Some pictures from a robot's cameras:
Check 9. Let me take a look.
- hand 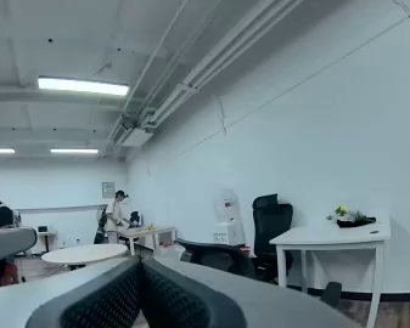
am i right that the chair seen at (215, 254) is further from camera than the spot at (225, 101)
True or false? false
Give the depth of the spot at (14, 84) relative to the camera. 6.9 ft
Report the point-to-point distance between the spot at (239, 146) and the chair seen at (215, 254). 7.4 ft
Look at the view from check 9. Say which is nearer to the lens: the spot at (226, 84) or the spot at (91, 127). the spot at (226, 84)
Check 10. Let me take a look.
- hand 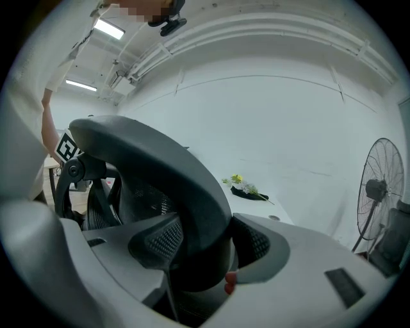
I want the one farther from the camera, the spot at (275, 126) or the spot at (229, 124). the spot at (229, 124)
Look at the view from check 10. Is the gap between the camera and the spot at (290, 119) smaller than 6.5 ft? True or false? true
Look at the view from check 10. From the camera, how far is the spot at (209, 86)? 4.1 ft
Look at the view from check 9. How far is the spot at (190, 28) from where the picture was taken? 9.0 ft
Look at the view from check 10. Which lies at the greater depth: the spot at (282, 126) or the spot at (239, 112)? the spot at (239, 112)
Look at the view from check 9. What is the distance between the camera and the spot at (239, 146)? 9.2 ft
